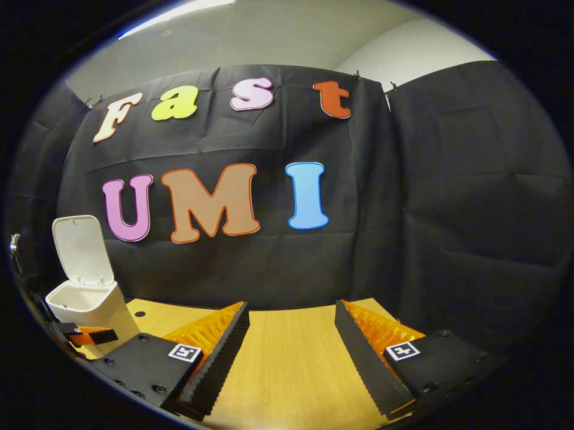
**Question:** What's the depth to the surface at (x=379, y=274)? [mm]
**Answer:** Estimated at 715 mm.

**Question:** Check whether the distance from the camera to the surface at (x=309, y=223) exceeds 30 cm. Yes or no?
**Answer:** Yes.

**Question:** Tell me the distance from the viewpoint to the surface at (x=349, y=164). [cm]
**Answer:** About 71.3 cm from the camera.

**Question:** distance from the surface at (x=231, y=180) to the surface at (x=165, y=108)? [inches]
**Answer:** Best guess: 22.4 in.

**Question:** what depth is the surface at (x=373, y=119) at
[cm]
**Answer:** The surface at (x=373, y=119) sits about 74.0 cm away.

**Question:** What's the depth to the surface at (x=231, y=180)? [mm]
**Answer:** It's roughly 654 mm from the lens.

